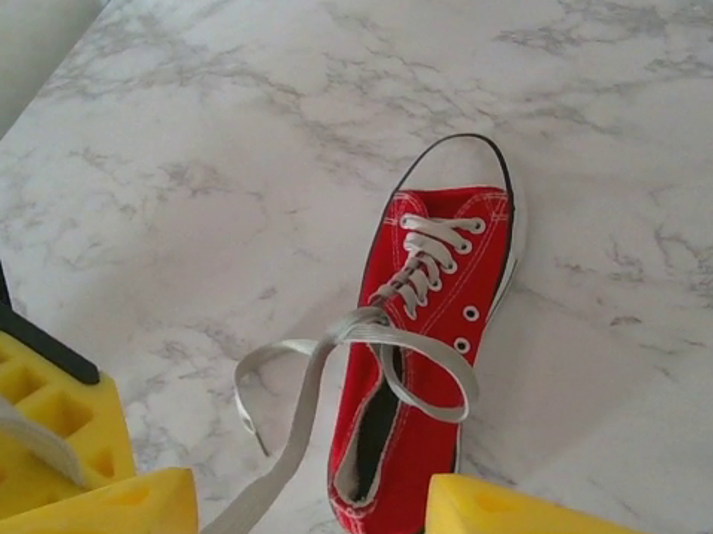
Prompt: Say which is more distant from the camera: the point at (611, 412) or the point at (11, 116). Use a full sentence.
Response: Between the point at (611, 412) and the point at (11, 116), the greater distance from the camera belongs to the point at (11, 116).

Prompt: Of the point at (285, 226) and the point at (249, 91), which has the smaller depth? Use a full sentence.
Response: Between the point at (285, 226) and the point at (249, 91), the one closer to the camera is the point at (285, 226).

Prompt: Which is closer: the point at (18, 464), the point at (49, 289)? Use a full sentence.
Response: Comparing the point at (18, 464) and the point at (49, 289), the smaller distance from the camera belongs to the point at (18, 464).

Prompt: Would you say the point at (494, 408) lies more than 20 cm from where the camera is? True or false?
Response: True

